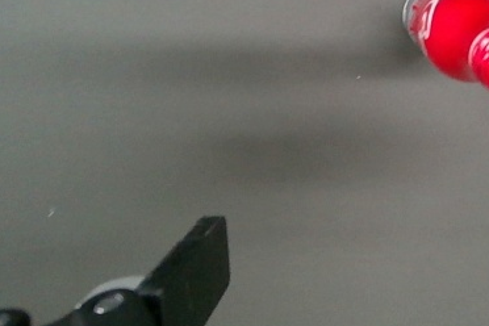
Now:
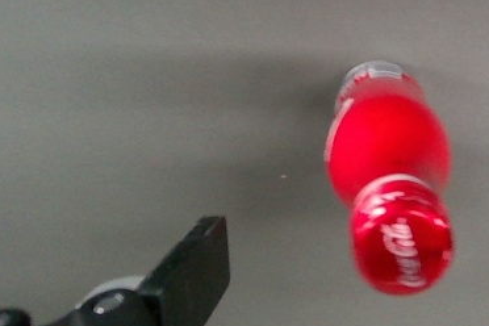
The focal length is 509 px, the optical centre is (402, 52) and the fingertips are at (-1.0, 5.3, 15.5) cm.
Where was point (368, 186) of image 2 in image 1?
[476, 37]
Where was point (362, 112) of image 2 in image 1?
[448, 3]
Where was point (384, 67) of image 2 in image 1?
out of view
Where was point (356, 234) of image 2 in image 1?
[478, 61]
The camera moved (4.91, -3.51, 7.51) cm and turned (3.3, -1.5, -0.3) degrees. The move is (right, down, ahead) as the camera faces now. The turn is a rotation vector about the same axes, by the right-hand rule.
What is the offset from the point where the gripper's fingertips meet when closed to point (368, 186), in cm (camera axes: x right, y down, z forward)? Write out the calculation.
Match in image 1: (476, 37)
Lens distortion: small
Without the rotation = (476, 37) rotated by (-3.3, 1.5, 0.3) degrees = (490, 67)
Parallax in x = 490 − 368 = 122 px
Pixels from centre = 490 − 402 = 88 px
Depth = (focal length × move right − pixels from centre × move ahead) ÷ parallax = (509 × 4.91 − 88 × 7.51) ÷ 122 = (2499.19 − 660.88) ÷ 122 = 1838.31 ÷ 122 = 15.1 cm
Right of the camera = (x − centre x) × depth ÷ focal length = (368 − 402) × 15.1 ÷ 509 = -1.0 cm
Down from the camera = (y − centre y) × depth ÷ focal length = (186 − 52) × 15.1 ÷ 509 = 4.0 cm
From the fingertips = (right, down, depth) − fingertips = (-1.0, 4.0, 15.1) − (-1.0, 5.3, 15.5) = (0.0, -1.3, -0.4) cm
Between the fingers? maybe
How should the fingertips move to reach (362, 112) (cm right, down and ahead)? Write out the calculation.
Match in image 1: (448, 3)
Lens distortion: small
Without the rotation = (448, 3) rotated by (-3.3, 1.5, 0.3) degrees = (461, 33)
Parallax in x = 461 − 362 = 99 px
Pixels from centre = 461 − 402 = 59 px
Depth = (focal length × move right − pixels from centre × move ahead) ÷ parallax = (509 × 4.91 − 59 × 7.51) ÷ 99 = (2499.19 − 443.09) ÷ 99 = 2056.1 ÷ 99 = 20.8 cm
Right of the camera = (x − centre x) × depth ÷ focal length = (362 − 402) × 20.8 ÷ 509 = -1.6 cm
Down from the camera = (y − centre y) × depth ÷ focal length = (112 − 52) × 20.8 ÷ 509 = 2.5 cm
From the fingertips = (right, down, depth) − fingertips = (-1.6, 2.5, 20.8) − (-1.0, 5.3, 15.5) = (-0.6, -2.8, 5.3) cm
Between the fingers? no
